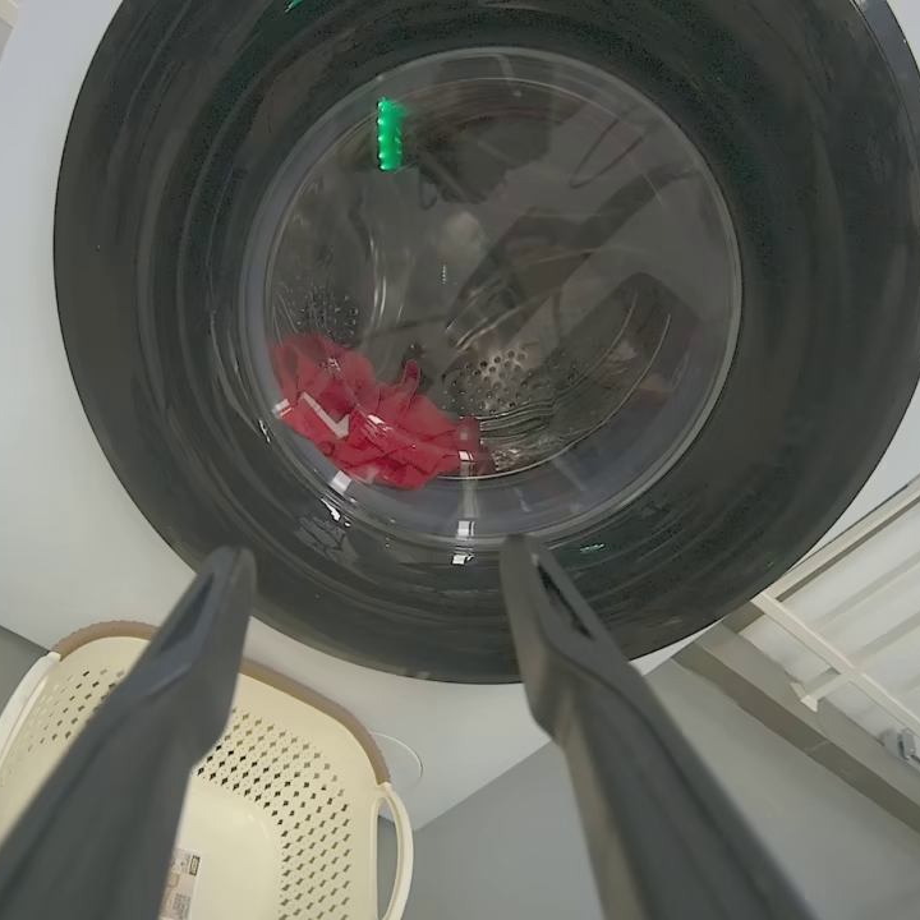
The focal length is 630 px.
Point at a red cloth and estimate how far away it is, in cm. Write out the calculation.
Pixel: (376, 426)
Opposite edges: (283, 393), (481, 446)
Size in pixels = √((481 - 283)² + (446 - 393)²) = 205 px
Physical size ≈ 14.3 cm
Distance from the camera = focal length · physical size / size in pixels = 630 · 14.3 / 205 = 43.9 cm
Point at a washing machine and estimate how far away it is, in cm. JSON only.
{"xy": [415, 279], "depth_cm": 38.8}
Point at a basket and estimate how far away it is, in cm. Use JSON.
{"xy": [290, 790], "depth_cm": 51.8}
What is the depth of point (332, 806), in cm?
49.2
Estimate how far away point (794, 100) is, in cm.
27.0
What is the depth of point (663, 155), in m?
0.308
